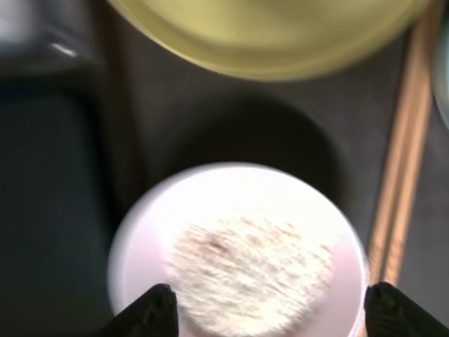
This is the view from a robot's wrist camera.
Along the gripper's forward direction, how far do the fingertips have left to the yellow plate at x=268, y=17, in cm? 14.3cm
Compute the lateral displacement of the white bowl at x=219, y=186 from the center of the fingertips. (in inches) left: 1.0in
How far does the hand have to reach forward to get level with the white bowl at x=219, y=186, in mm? 107mm
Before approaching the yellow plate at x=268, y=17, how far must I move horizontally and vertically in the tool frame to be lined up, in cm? right: 0.1cm, then up: 5.5cm
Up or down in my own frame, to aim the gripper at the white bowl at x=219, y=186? down
